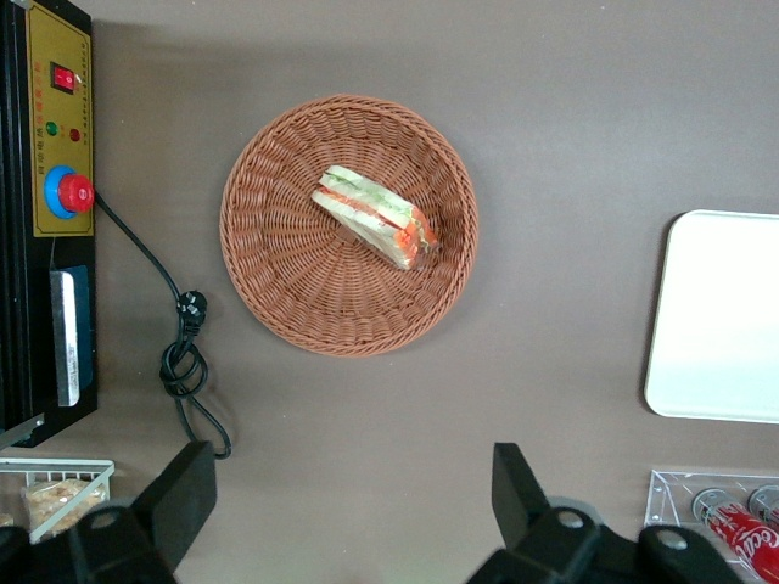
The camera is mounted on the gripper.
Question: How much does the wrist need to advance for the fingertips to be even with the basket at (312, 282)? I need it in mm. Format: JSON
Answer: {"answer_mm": 429}

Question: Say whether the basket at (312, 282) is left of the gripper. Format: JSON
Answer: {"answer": true}

